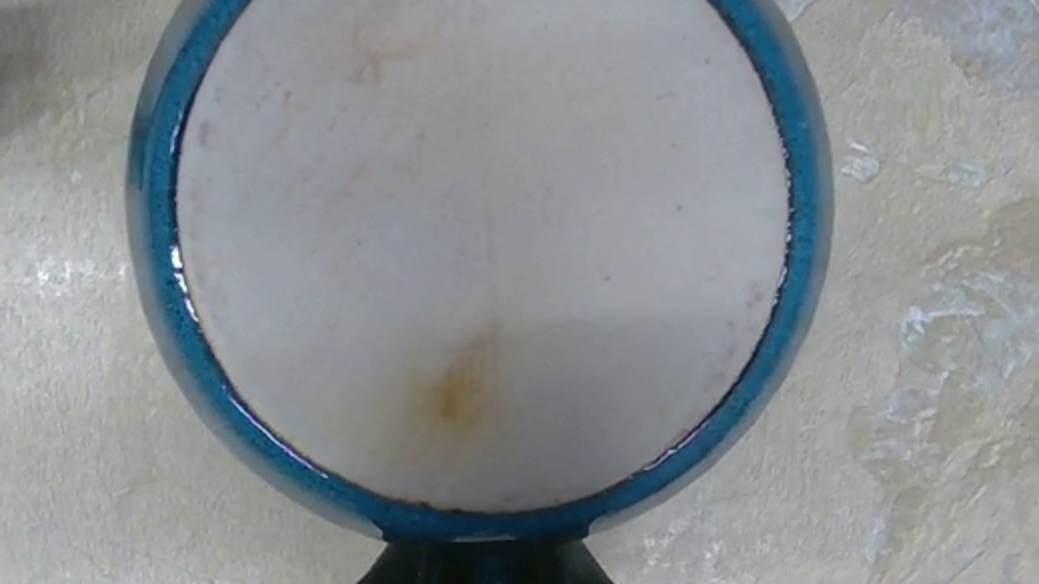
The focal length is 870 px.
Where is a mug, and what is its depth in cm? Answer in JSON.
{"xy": [481, 189], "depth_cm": 10.6}
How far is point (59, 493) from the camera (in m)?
0.157
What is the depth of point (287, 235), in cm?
10.6
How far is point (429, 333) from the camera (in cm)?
11.0
